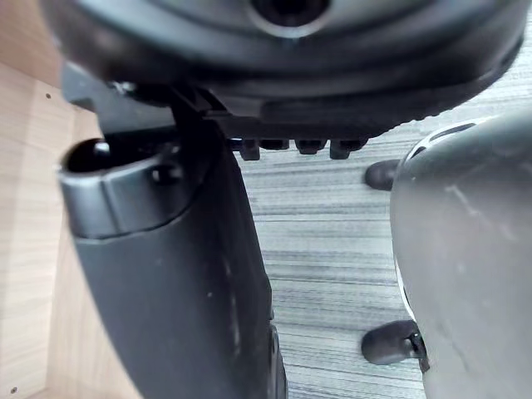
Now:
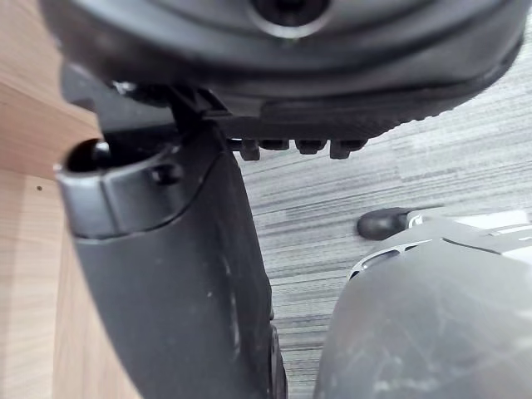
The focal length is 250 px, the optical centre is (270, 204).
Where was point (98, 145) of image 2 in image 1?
on the gripper
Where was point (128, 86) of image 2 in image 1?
on the gripper
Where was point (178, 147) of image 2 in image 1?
on the gripper
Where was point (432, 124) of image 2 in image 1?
hidden
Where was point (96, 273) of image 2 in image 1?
on the gripper
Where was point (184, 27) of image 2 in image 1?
on the gripper
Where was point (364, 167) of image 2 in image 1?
hidden
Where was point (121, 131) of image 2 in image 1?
on the gripper
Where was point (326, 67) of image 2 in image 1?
on the gripper
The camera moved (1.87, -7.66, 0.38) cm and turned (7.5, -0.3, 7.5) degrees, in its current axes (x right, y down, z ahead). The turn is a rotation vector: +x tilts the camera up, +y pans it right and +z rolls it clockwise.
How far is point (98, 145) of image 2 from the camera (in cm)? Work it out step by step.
In image 1: it moves with the camera, so can't triangulate
Depth by eye ≈ 5.8 cm
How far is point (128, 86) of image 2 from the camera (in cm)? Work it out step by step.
In image 1: it moves with the camera, so can't triangulate
Depth by eye ≈ 4.8 cm
